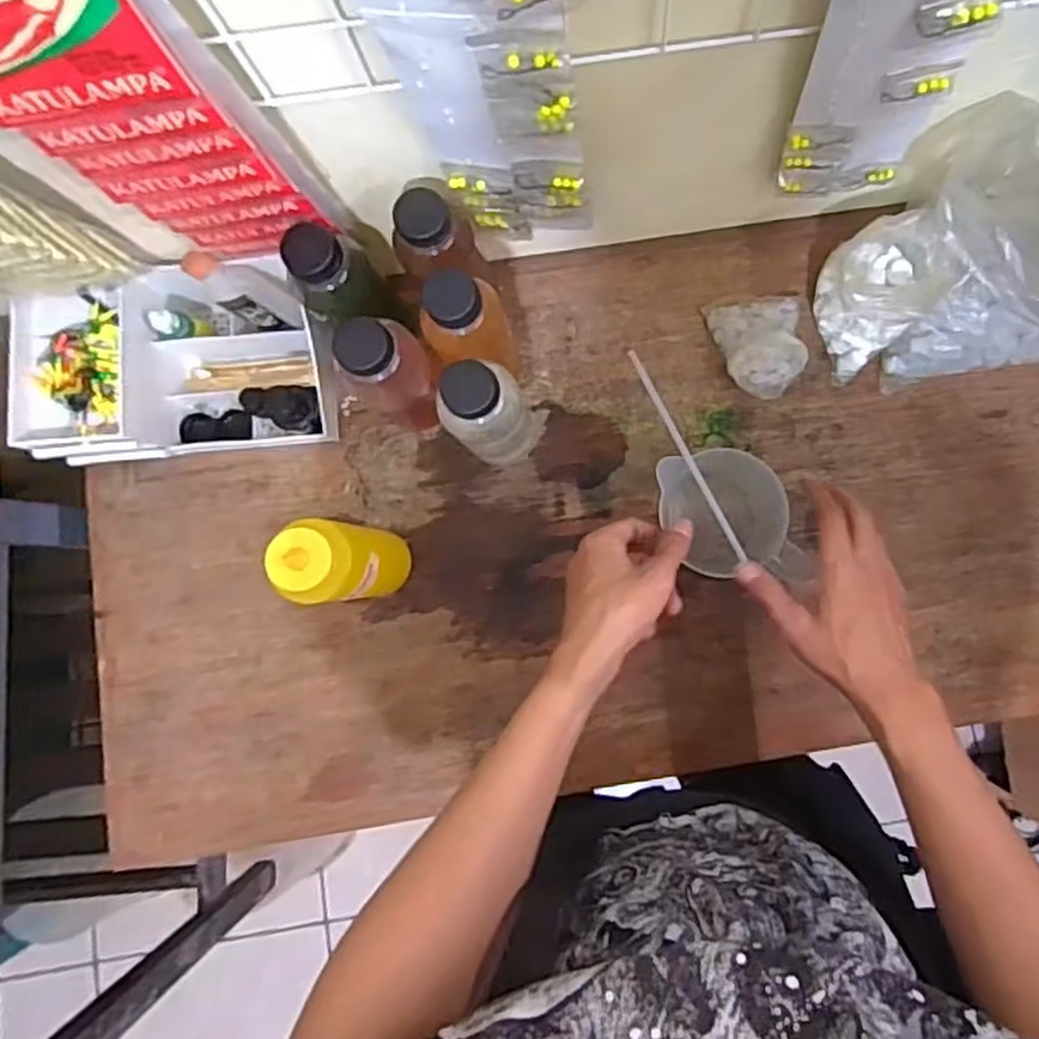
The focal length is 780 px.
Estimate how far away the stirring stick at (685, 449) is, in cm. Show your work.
Endpoints: (630, 351), (745, 564)
Actual size ≈ 19.8 cm
Apparent size = √((745 − 630)² + (564 − 351)²) = 242 px
Depth = focal length × actual size ÷ apparent size = 780 × 19.8 ÷ 242 = 63.8 cm
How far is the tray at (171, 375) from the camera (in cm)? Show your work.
Endpoints: (7, 386), (329, 354)
Actual size ≈ 28.5 cm
Apparent size = √((329 − 7)² + (386 − 354)²) = 324 px
Depth = focal length × actual size ÷ apparent size = 780 × 28.5 ÷ 324 = 68.6 cm
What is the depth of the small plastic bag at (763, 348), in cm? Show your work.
Endpoints: (716, 348), (809, 348)
Actual size ≈ 8.8 cm
Apparent size = 809 − 716 = 93 px
Depth = focal length × actual size ÷ apparent size = 780 × 8.8 ÷ 93 = 73.8 cm
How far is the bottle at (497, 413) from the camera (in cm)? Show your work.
Endpoints: (442, 371), (533, 449)
Actual size ≈ 9.8 cm
Apparent size = √((533 − 442)² + (449 − 371)²) = 120 px
Depth = focal length × actual size ÷ apparent size = 780 × 9.8 ÷ 120 = 63.7 cm
